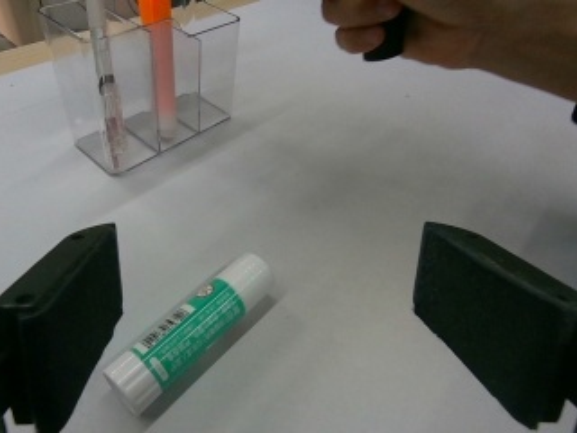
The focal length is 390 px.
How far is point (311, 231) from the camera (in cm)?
26.7
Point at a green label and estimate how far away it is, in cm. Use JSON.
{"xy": [186, 332], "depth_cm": 18.4}
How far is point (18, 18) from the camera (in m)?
1.642
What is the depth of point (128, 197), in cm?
27.6
